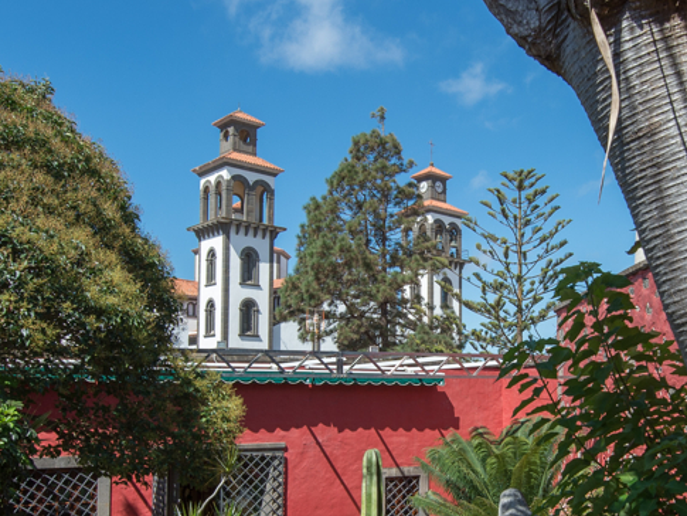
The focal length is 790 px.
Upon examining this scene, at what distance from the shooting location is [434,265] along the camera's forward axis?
2509cm

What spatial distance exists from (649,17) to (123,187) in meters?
6.50

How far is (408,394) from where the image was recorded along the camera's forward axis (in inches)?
490

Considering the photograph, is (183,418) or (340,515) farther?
(340,515)

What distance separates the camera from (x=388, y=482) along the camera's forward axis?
11943 mm

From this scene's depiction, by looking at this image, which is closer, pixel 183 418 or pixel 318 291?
pixel 183 418

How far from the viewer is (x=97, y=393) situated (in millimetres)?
6572

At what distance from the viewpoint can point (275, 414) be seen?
11.6m

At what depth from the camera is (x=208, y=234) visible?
36.7 meters

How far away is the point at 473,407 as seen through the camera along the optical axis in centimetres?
1250

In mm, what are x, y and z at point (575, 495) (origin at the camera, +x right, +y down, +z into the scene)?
(934, 960, 3009)

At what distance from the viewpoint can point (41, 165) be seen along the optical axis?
6509 mm

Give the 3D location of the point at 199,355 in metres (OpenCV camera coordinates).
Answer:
(-1.65, 1.22, 10.12)

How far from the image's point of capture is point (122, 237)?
7.01m

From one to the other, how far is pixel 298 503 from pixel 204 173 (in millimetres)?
27102

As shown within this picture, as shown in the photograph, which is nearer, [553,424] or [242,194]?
[553,424]

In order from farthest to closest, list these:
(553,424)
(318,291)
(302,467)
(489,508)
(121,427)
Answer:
(318,291) > (302,467) > (489,508) > (121,427) > (553,424)

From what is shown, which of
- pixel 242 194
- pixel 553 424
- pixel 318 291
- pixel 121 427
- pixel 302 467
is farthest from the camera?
pixel 242 194

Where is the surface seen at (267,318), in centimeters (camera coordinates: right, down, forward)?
(-306, 280, 3644)

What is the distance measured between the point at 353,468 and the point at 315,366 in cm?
168

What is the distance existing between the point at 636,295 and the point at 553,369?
146 inches

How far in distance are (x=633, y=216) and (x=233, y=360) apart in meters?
10.9

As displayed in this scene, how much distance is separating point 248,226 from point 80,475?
85.8 feet
